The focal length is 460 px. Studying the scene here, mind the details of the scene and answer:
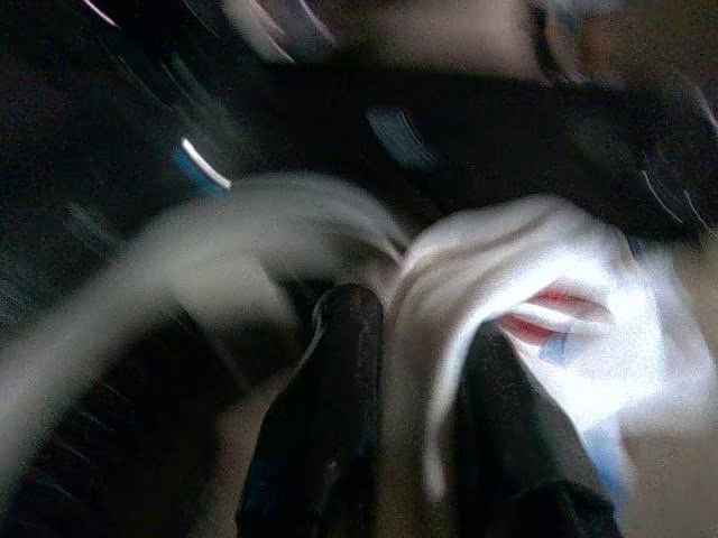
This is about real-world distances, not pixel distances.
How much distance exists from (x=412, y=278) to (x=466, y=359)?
2.5 centimetres

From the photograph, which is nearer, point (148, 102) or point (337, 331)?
point (337, 331)

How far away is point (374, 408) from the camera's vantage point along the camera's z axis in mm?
63

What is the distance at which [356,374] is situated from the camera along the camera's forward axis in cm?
6.6

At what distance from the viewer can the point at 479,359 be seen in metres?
0.073

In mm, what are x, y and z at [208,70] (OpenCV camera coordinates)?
(-121, -156, 358)

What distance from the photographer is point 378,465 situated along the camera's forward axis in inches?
2.62

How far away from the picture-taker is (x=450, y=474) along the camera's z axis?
0.068 m

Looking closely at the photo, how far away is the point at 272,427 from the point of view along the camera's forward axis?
2.51 inches

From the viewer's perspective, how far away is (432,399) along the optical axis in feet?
0.242

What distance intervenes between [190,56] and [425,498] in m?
0.370

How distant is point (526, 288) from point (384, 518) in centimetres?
5.3

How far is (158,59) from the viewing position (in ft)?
1.104

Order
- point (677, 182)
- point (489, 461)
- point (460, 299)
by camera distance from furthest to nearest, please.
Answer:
point (677, 182)
point (460, 299)
point (489, 461)

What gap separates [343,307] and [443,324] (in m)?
0.018

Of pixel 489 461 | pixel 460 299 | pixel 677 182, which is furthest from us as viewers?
pixel 677 182

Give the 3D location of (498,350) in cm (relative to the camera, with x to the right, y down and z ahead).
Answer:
(2.2, 1.3, 7.3)

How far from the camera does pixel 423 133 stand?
353mm

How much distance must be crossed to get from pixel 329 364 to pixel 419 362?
0.060ft

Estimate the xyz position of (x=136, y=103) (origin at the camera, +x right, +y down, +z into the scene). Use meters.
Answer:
(-0.166, -0.121, 0.334)

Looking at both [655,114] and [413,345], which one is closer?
[413,345]

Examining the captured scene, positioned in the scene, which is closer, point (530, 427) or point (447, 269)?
point (530, 427)
